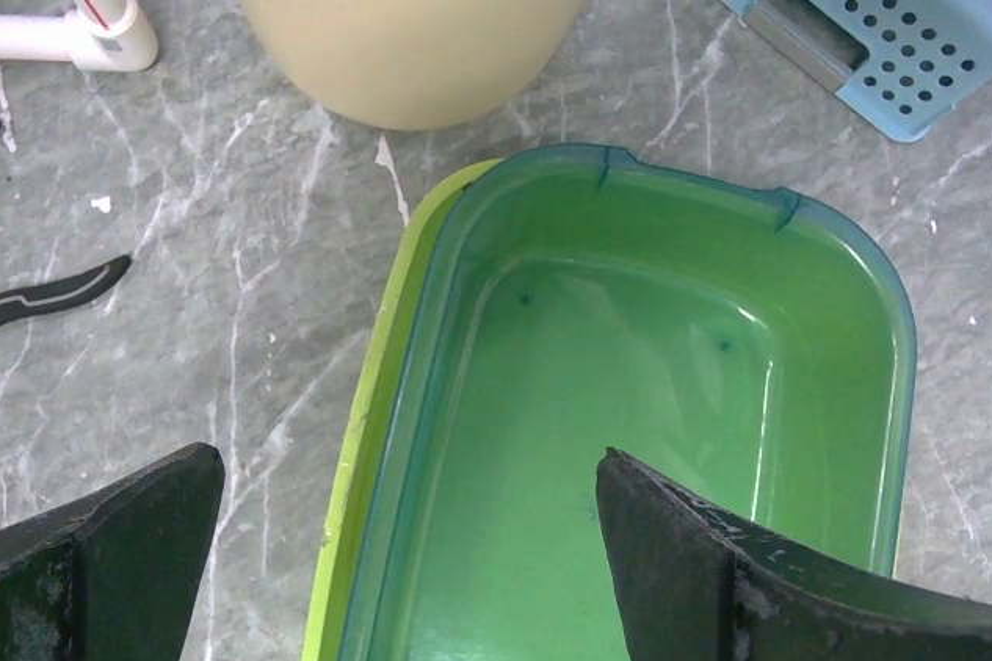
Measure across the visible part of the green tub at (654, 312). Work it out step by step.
Real span ≈ 27.5 cm
Edge pixels: (348, 434), (896, 510)
Apparent span = √((896 − 348)² + (510 − 434)²) = 553 px
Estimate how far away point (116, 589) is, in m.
0.10
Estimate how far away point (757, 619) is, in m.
0.08
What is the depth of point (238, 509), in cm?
40.3
